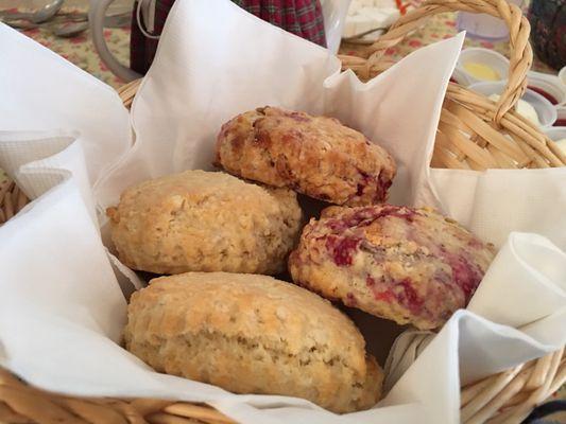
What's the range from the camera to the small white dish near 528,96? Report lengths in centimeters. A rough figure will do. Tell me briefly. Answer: It's about 61 cm away.
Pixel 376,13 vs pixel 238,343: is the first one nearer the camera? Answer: No.
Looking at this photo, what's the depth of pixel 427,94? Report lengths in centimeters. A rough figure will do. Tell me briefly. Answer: About 47 cm.
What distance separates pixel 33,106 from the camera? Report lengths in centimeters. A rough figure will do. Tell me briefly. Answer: That's 46 cm.
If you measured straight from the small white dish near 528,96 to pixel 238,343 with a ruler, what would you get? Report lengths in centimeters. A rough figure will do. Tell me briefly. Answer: About 31 cm apart.
